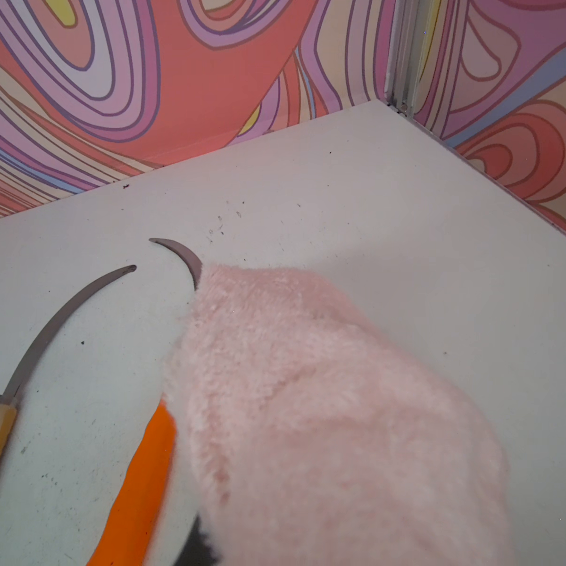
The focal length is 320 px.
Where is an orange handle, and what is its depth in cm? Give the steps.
Location: (131, 517)
Opposite edges: (123, 482), (161, 498)
Size in pixels = sqrt((161 - 123)**2 + (498 - 482)**2) = 41 px
Physical size ~ 2.8 cm
Distance from the camera = focal length * physical size / size in pixels = 320 * 2.8 / 41 = 21.9 cm
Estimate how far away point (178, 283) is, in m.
0.343
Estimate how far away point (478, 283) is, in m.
0.284
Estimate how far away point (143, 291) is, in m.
0.343
